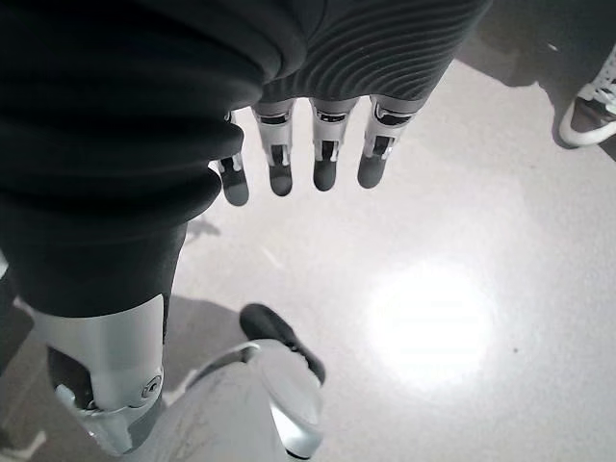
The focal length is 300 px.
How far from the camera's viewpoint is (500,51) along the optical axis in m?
0.641

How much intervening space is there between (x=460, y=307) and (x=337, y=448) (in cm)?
34.0

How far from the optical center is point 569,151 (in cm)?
59.2

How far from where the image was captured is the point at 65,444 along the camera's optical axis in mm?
551

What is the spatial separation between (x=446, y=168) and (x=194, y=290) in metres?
0.563

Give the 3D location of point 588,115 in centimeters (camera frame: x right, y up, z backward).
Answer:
(52.6, 21.6, -54.1)

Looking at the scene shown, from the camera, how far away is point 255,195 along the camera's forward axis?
0.615m

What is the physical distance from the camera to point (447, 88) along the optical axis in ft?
2.073

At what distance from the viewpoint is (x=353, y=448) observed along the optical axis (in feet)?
1.734

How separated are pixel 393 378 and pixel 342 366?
94 mm

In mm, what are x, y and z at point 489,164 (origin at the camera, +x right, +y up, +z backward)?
(373, 138, -597)

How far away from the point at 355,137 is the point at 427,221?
0.230 m

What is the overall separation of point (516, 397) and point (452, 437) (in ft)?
0.436

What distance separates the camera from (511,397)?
520 mm

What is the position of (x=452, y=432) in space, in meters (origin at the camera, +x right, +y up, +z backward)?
(0.261, -0.354, -0.520)

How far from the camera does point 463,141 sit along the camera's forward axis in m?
0.608

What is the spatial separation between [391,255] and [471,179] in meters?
0.224

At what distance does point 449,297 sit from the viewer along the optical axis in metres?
0.556
